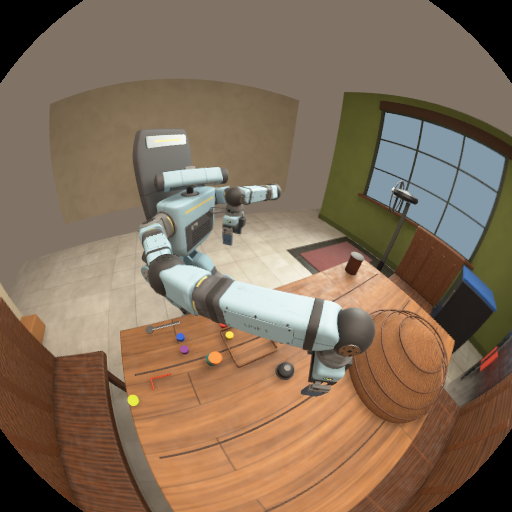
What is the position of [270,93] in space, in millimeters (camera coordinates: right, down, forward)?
(376, -4217, 3520)

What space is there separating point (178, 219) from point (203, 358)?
59.5cm

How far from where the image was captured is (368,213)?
2972 mm

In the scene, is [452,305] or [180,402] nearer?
[180,402]

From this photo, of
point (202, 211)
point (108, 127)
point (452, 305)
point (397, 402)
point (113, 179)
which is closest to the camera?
point (397, 402)

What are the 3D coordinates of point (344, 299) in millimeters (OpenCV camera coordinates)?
(493, 242, 937)

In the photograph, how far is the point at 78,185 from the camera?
102.23 inches

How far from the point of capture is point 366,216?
302.6 cm

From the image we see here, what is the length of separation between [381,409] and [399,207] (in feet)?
9.994

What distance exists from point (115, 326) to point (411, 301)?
8.209ft

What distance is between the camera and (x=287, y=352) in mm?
665

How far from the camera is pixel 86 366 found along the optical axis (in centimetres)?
60.2

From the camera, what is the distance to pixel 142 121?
105.78 inches

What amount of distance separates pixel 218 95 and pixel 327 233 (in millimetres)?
3980

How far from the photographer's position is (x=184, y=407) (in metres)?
0.436

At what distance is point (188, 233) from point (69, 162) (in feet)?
14.426

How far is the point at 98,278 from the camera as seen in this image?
5.858 ft

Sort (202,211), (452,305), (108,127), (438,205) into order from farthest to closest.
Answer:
(108,127)
(438,205)
(452,305)
(202,211)

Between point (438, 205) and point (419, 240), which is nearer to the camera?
point (419, 240)

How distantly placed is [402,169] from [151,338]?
3620 millimetres

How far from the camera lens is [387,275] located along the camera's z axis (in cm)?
252.7

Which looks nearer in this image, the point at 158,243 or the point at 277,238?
the point at 158,243

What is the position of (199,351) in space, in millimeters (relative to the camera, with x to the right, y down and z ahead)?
(-216, 366, 626)
